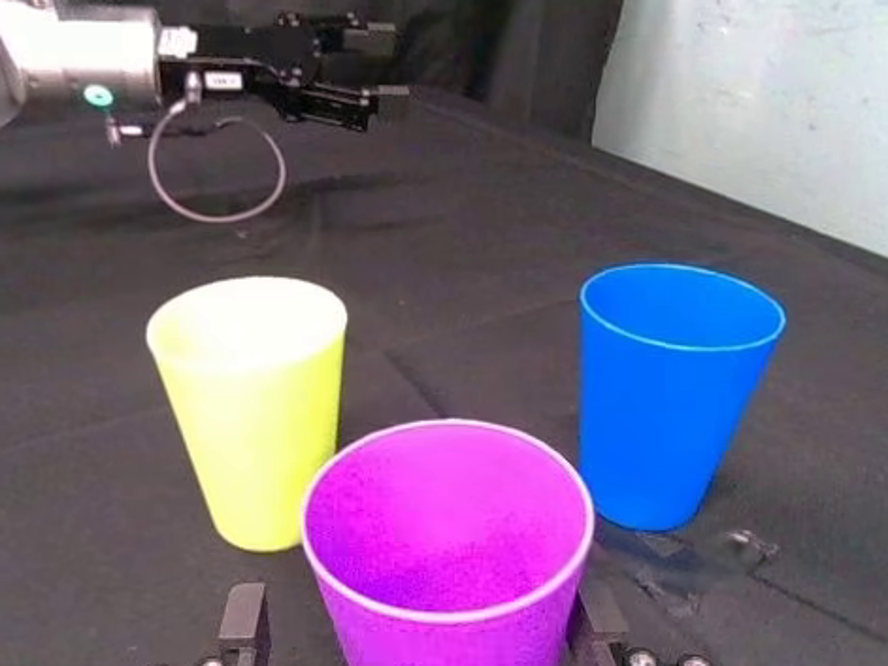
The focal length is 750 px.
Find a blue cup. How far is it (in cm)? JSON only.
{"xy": [675, 391], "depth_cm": 22.6}
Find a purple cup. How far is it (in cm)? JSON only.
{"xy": [449, 589], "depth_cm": 19.1}
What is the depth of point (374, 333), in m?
0.397
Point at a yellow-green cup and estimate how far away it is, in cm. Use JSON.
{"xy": [253, 402], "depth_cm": 21.7}
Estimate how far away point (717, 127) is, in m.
0.876
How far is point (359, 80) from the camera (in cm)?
91.2
